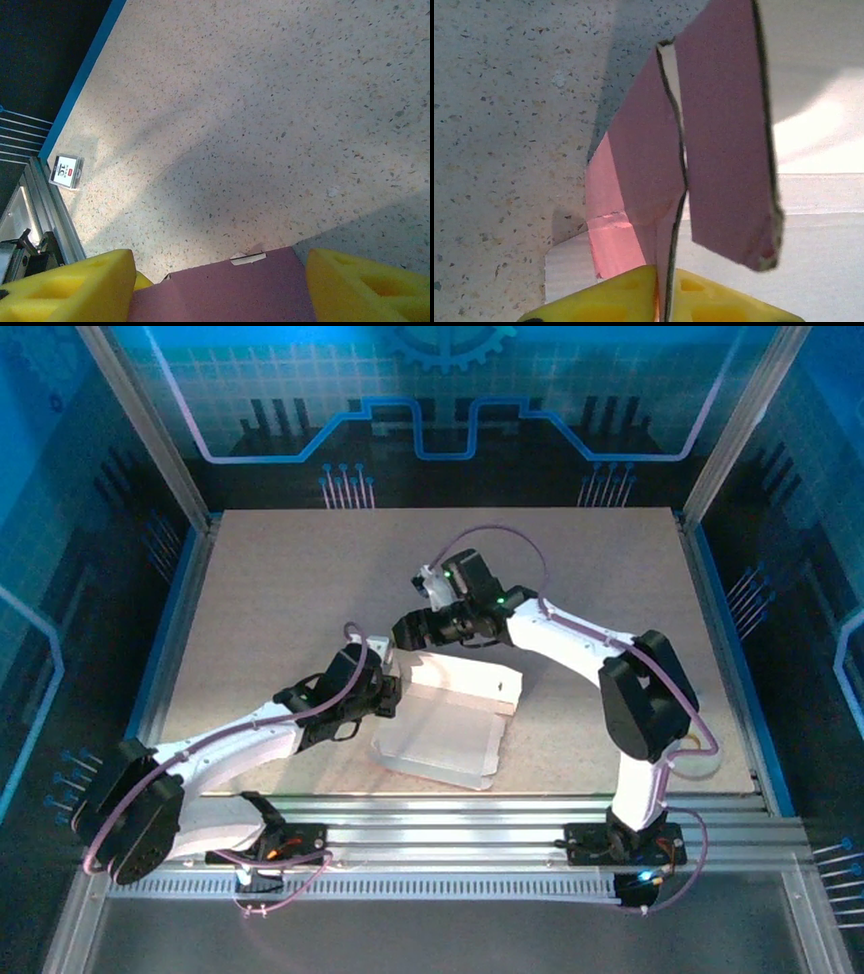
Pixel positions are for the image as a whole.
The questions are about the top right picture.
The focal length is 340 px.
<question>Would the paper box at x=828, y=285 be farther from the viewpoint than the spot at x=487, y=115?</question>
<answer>Yes</answer>
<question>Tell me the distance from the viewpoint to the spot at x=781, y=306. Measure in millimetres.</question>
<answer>191mm.</answer>
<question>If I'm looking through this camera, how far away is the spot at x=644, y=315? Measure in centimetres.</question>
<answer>The spot at x=644, y=315 sits about 6cm away.</answer>
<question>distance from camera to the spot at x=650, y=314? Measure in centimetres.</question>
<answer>Somewhere near 7cm.</answer>
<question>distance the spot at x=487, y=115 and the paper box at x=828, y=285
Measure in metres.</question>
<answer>Around 0.22m.</answer>
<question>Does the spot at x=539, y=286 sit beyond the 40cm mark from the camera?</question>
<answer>No</answer>
